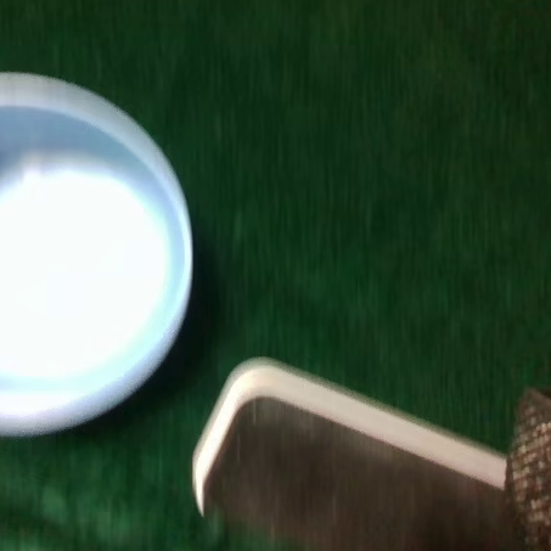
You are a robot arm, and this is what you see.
<question>Please estimate the fingertips' distance from the light blue bowl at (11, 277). In cm, please.</question>
<answer>19.1 centimeters</answer>
